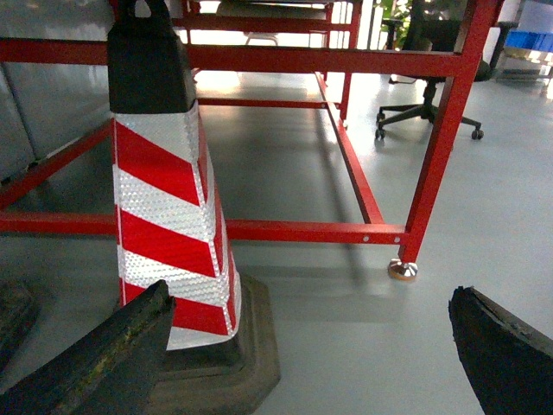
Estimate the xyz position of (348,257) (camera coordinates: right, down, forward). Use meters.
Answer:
(0.197, 0.128, 1.042)

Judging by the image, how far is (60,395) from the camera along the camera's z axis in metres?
0.061

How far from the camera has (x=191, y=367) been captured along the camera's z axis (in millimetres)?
639

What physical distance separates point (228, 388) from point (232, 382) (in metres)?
0.013

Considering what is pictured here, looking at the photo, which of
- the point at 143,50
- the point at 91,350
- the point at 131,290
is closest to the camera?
the point at 91,350

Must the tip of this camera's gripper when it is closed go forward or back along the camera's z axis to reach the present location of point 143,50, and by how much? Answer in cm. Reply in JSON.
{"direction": "forward", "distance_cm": 31.8}

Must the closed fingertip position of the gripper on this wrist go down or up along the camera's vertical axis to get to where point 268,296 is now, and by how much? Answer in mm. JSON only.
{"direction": "down", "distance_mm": 181}

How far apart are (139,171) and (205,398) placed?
1.399 ft

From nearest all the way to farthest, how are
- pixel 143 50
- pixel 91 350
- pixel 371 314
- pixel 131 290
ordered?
pixel 91 350 < pixel 143 50 < pixel 131 290 < pixel 371 314

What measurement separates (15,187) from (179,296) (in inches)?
37.47

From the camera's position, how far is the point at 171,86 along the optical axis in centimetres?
44.4

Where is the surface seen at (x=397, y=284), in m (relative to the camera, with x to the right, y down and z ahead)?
(0.311, 0.188, 0.936)

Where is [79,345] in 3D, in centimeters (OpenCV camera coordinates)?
(-4.6, 3.0, 7.8)

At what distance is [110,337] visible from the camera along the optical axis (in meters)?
0.075

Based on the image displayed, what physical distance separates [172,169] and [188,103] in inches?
3.69

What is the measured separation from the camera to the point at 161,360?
91 millimetres

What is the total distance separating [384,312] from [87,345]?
2.796 feet

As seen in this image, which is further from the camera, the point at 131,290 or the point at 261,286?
the point at 261,286

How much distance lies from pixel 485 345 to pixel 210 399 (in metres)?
0.651

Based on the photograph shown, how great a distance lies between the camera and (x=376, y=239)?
0.890 meters

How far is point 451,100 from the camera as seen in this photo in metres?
0.680

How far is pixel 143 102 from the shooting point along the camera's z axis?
1.467 ft

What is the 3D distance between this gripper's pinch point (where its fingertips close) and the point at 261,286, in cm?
81.8

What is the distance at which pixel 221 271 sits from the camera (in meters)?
0.563

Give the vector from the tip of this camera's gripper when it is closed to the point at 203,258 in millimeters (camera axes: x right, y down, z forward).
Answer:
(-133, 45, 441)

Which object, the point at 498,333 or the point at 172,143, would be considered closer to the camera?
the point at 498,333

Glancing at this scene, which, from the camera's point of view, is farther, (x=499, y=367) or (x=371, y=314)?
(x=371, y=314)
